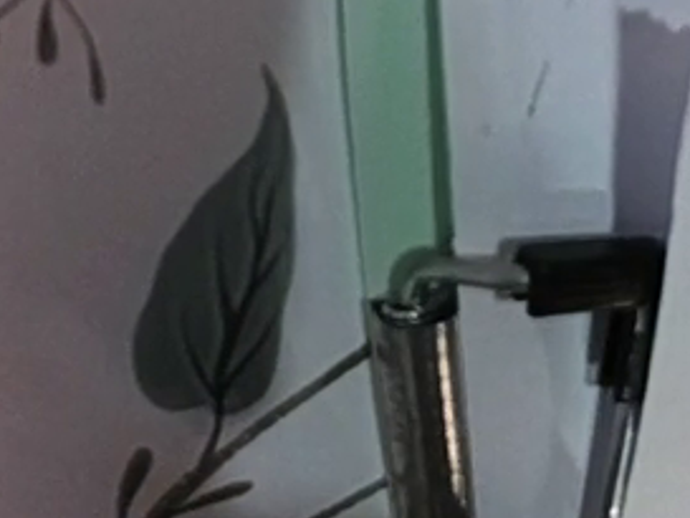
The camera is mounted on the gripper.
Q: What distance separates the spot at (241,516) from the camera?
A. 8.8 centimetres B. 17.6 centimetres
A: A. 8.8 centimetres
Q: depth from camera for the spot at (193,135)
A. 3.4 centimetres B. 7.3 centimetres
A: B. 7.3 centimetres
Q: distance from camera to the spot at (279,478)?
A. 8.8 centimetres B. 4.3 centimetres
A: A. 8.8 centimetres
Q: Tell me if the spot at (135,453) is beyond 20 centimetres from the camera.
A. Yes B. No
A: B. No
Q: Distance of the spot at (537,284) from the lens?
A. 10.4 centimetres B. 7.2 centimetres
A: B. 7.2 centimetres
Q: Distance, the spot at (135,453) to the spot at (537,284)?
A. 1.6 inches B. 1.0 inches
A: A. 1.6 inches
